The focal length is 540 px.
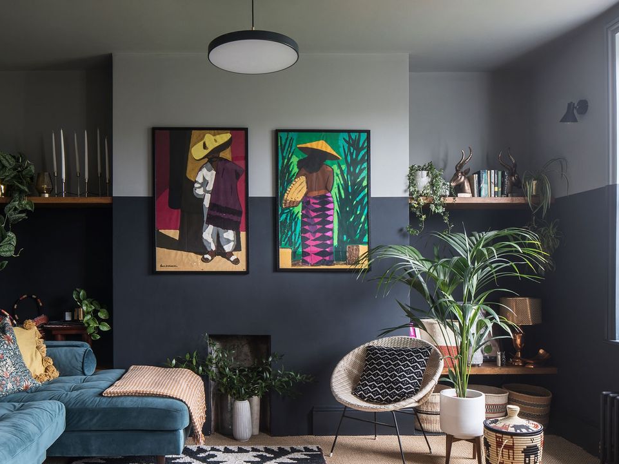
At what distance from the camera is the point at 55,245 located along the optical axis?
4642 mm

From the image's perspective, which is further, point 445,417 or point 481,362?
point 481,362

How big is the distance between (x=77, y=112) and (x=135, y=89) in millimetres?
737

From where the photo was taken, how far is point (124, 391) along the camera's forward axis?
3.34 m

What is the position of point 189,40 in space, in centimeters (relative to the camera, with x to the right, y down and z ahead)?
(-92, -147, 414)

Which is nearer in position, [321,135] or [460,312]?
[460,312]

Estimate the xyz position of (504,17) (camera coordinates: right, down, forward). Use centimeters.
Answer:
(136, -151, 385)

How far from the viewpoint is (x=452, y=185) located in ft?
14.6

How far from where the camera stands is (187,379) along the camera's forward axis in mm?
3793

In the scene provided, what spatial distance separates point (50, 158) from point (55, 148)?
124mm

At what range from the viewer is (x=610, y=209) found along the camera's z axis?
3744mm

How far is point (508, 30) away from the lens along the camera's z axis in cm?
408

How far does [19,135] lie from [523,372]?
184 inches

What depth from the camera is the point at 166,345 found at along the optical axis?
14.1ft

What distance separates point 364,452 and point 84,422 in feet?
6.29

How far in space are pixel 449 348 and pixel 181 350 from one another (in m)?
2.10

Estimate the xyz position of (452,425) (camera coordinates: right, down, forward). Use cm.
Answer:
(92, 126, 355)

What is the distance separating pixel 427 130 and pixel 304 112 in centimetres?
121

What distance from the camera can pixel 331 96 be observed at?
4.44m

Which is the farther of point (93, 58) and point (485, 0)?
point (93, 58)

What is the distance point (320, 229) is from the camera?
435 centimetres
